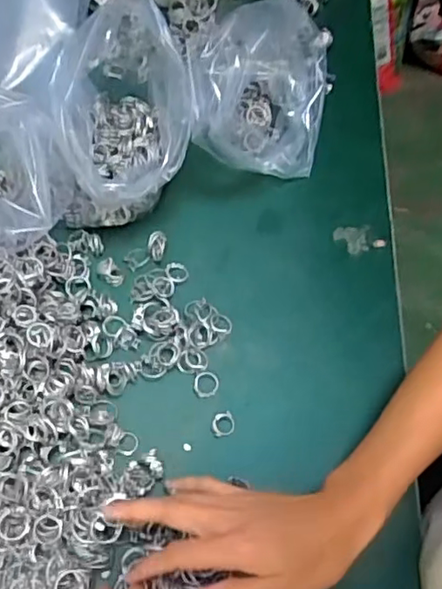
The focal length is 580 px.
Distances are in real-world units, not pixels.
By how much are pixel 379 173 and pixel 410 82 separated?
1.304m

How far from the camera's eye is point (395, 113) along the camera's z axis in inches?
64.27

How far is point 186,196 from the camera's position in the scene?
0.571 m

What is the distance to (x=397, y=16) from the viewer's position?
1703 millimetres

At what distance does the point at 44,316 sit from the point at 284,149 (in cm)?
28.1

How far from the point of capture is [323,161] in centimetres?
59.0

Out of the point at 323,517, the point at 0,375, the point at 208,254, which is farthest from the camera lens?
the point at 208,254

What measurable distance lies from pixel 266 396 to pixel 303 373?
3.6cm

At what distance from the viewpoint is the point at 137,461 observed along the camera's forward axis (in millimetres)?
424

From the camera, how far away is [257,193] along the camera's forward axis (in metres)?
0.565

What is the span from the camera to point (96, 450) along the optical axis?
422mm

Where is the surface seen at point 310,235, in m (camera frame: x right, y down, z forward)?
(0.082, -0.050, 0.546)

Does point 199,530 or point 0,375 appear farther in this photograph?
point 0,375

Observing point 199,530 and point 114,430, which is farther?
point 114,430

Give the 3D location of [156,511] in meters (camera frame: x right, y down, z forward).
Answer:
(-0.041, 0.138, 0.352)

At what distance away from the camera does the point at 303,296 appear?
1.687 feet

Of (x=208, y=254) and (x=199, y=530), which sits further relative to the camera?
(x=208, y=254)

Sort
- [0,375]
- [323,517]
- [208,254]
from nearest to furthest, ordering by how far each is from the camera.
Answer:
[323,517], [0,375], [208,254]

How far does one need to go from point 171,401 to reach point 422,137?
52.87 inches

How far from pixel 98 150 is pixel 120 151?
21 mm

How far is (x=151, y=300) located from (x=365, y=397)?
0.200m

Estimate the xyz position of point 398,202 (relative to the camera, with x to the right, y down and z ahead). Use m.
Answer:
(0.429, -0.212, 1.445)

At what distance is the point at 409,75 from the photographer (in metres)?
1.749
